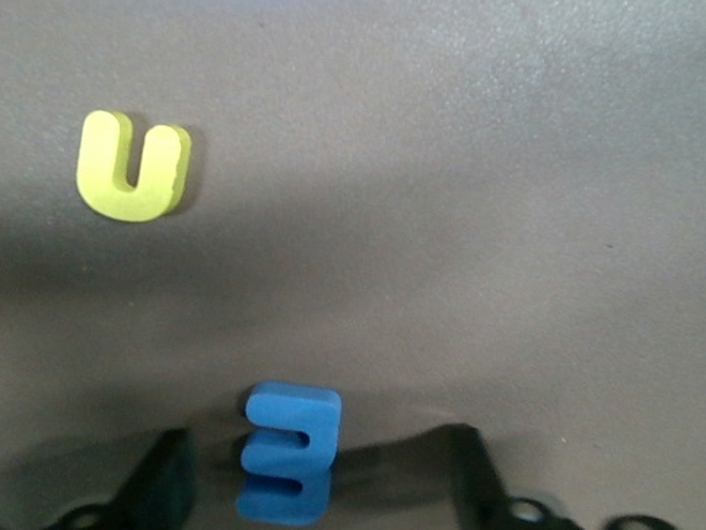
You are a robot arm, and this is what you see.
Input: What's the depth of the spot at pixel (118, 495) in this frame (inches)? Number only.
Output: 4.8
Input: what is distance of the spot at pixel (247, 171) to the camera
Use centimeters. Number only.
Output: 13.9
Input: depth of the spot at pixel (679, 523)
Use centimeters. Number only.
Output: 15.8
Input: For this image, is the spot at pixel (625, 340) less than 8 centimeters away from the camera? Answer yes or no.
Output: No.
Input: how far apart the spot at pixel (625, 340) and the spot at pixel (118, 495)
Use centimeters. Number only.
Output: 12.7
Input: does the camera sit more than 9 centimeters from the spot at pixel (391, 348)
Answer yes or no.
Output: Yes.
